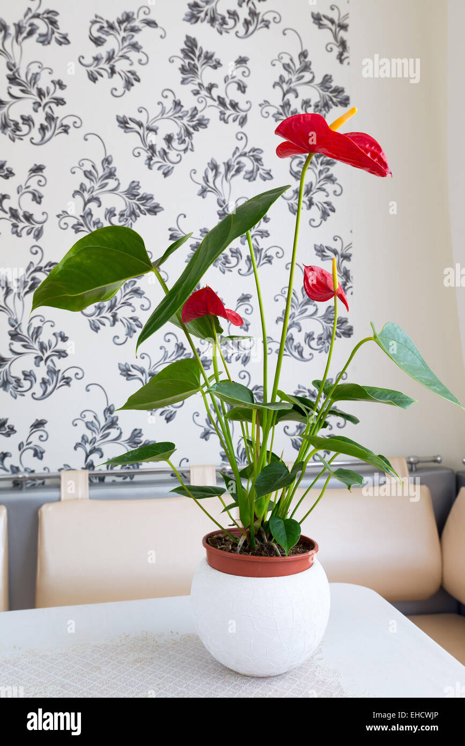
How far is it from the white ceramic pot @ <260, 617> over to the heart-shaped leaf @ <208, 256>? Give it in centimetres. 40.6 cm
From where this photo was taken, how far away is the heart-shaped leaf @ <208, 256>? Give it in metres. 0.782 m
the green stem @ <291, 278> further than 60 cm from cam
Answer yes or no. yes
